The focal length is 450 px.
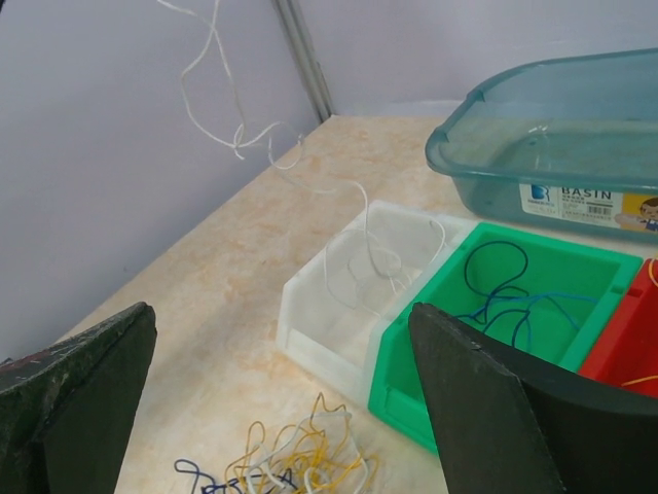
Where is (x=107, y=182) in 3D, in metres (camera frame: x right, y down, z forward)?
(-0.348, -0.101, 0.673)

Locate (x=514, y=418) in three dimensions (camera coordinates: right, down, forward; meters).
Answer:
(0.034, 0.032, 0.085)

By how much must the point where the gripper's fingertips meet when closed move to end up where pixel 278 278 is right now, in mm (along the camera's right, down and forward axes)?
(-50, 18, 415)

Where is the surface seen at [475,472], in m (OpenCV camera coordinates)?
(0.033, 0.051, 0.102)

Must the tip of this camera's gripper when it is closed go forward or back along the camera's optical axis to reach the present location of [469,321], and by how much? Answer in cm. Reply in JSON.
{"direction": "forward", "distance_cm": 24.2}

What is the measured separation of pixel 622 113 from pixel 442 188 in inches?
8.78

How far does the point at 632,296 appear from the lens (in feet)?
0.964

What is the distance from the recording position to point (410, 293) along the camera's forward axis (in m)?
0.360

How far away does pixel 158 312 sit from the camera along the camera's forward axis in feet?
1.943

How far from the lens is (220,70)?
77.2 cm

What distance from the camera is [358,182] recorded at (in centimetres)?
67.4

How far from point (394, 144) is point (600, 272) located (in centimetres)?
44.8

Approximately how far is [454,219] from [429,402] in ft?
0.984

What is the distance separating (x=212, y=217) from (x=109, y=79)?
0.863ft

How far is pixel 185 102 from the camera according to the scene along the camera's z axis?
73.8 cm

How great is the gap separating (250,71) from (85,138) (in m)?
0.323

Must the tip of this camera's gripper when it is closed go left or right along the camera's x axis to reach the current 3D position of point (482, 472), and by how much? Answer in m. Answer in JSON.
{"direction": "right", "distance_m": 0.048}

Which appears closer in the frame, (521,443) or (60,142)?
(521,443)

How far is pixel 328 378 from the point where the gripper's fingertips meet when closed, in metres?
0.250

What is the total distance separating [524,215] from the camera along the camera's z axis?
47.1cm

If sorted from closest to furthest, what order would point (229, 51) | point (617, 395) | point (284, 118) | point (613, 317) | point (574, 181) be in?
point (617, 395), point (613, 317), point (574, 181), point (229, 51), point (284, 118)

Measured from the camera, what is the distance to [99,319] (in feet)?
2.063

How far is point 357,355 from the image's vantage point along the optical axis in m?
0.427

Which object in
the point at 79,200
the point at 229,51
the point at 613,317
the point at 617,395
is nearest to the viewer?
the point at 617,395

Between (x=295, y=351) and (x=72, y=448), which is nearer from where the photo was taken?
(x=72, y=448)

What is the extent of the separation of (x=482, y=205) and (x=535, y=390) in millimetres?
442

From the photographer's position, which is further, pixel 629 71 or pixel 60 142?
pixel 60 142
